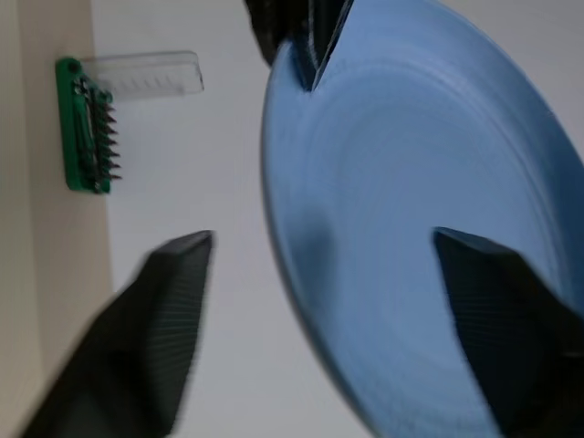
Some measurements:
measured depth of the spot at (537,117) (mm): 200
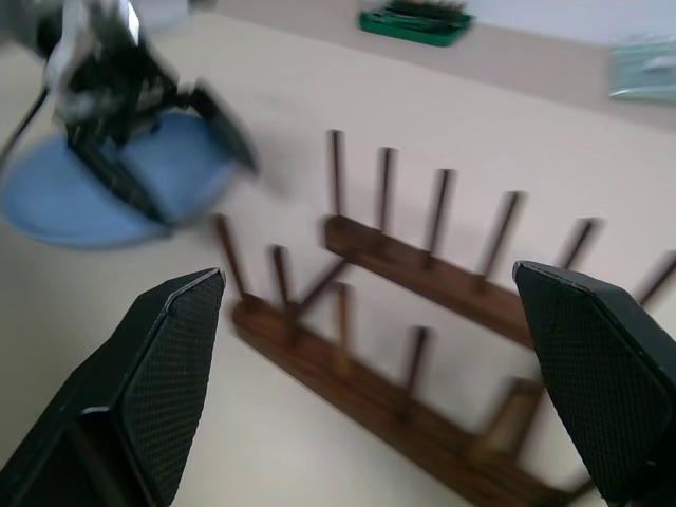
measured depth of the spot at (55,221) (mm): 330
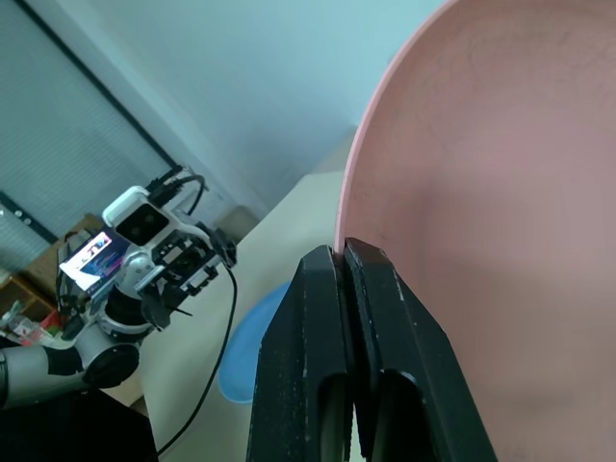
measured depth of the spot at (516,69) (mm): 128
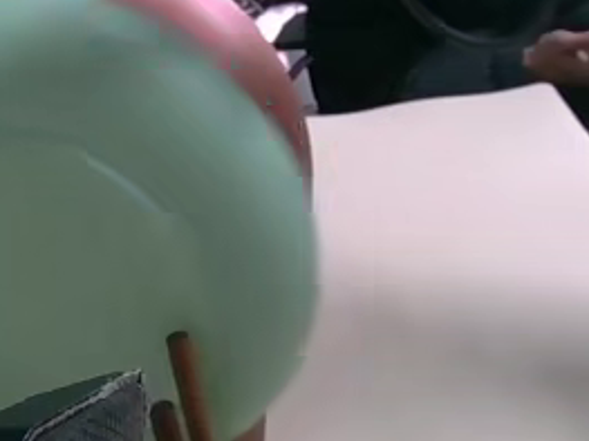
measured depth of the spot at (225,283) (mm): 286
